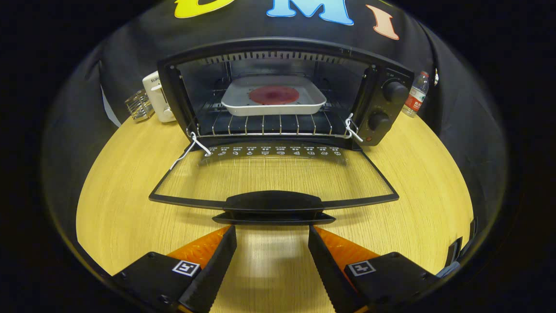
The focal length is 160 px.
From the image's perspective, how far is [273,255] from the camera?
143 mm

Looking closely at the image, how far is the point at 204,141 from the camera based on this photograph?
21.5cm

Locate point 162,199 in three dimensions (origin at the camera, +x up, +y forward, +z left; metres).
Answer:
(-0.051, 0.135, 0.128)

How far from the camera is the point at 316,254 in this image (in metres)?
0.108

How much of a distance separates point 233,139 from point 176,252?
17.8 cm

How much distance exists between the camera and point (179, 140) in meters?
0.273

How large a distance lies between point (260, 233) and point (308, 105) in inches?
7.72

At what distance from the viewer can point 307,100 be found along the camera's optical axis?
21.5 centimetres

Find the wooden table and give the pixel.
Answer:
(122,206)

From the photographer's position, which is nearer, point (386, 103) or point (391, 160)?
point (386, 103)

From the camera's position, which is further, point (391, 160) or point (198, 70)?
point (391, 160)

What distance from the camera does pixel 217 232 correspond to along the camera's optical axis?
125 millimetres

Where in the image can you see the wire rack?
(272,126)

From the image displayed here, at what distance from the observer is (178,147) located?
10.26 inches

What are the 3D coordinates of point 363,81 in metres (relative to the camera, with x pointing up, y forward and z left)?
(0.119, 0.168, -0.115)

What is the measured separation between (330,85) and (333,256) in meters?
0.334

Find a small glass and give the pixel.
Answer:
(139,106)

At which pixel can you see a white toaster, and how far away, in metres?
(157, 97), 0.255 metres

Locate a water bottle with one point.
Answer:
(417, 95)

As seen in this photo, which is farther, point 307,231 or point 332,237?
point 307,231

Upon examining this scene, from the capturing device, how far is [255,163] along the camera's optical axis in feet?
0.756

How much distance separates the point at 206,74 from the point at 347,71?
0.243 meters

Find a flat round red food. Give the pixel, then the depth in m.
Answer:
(274, 95), 0.228 m
